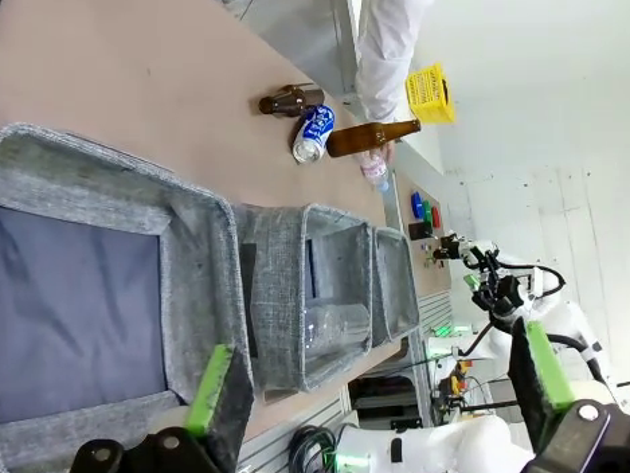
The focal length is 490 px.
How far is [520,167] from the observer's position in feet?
11.069

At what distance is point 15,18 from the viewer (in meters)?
0.332

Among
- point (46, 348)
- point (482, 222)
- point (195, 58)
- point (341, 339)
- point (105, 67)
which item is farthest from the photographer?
point (482, 222)

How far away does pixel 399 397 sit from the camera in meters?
2.091

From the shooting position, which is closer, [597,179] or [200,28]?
[200,28]

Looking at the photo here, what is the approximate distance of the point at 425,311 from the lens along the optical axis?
7.332 feet

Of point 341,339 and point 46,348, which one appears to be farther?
point 341,339

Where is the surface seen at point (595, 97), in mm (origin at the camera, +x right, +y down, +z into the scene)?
(2051, -1015, 3059)

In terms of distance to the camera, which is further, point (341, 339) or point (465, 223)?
point (465, 223)

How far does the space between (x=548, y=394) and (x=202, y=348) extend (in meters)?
0.430

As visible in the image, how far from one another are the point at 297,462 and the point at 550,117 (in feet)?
10.629

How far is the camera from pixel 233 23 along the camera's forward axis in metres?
0.677

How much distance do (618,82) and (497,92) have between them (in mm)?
945

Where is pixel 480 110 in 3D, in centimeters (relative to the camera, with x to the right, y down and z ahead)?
(126.6, -96.7, 351.8)

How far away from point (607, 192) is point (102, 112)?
348.0 centimetres

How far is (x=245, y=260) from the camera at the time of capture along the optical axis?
1.781ft

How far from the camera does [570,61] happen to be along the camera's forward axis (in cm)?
275.5

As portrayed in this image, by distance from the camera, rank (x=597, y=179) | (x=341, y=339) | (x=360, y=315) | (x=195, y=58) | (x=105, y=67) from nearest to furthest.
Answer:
(x=105, y=67), (x=195, y=58), (x=341, y=339), (x=360, y=315), (x=597, y=179)

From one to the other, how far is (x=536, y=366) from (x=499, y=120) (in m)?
3.708

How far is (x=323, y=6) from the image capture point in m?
1.981

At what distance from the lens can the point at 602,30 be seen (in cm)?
232.2

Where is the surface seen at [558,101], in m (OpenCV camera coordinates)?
(1.796, -0.999, 3.206)

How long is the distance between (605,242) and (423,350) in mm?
1951
